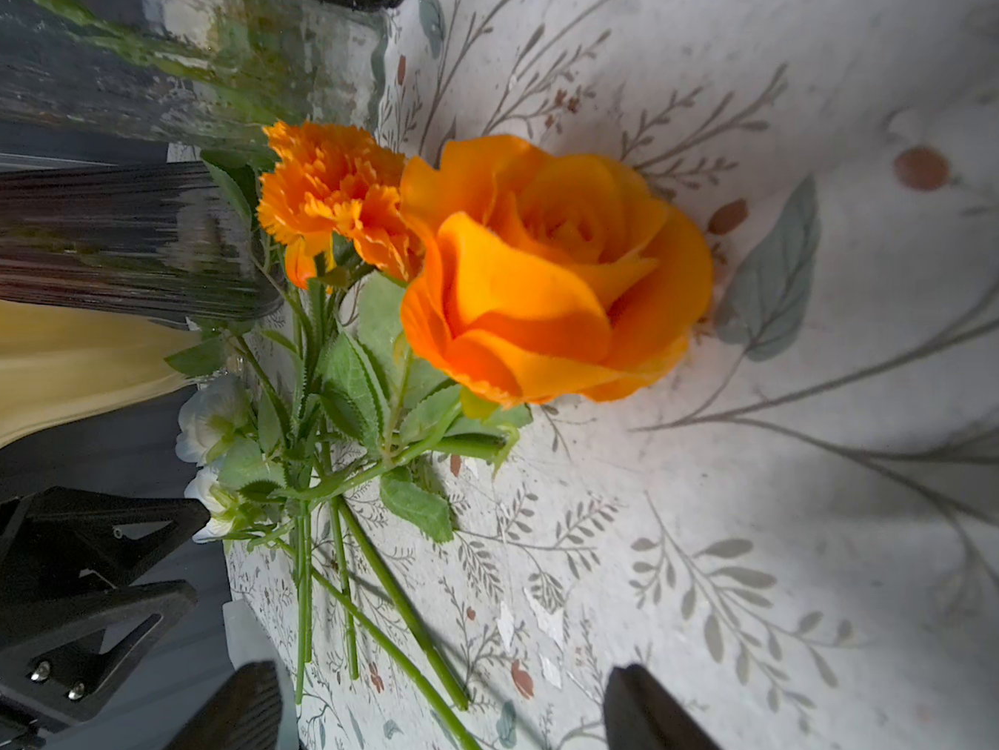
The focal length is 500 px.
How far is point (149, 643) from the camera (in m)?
0.232
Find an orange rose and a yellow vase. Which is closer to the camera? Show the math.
Orange rose: pixel (558, 295), depth: about 9.5 cm
Yellow vase: pixel (20, 366), depth: about 39.6 cm
Depths: 9.5 < 39.6
Answer: orange rose
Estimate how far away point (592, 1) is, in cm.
12.9
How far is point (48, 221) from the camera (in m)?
0.289
